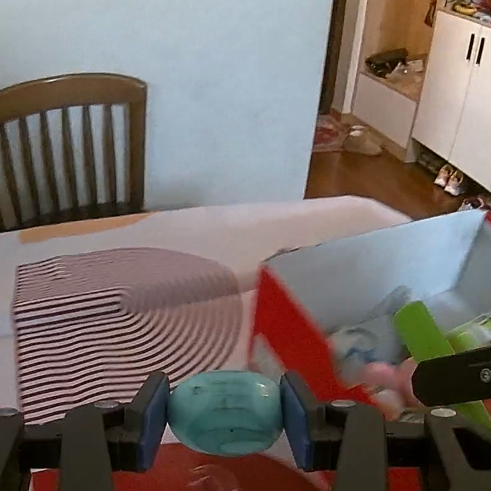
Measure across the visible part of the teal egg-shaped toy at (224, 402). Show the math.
Real size ≈ 2.8 cm
Edges: (224, 370), (224, 455)
Size in the image = 455 - 370 = 85 px
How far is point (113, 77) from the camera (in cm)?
101.9
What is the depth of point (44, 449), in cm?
8.9
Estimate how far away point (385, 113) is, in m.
2.691
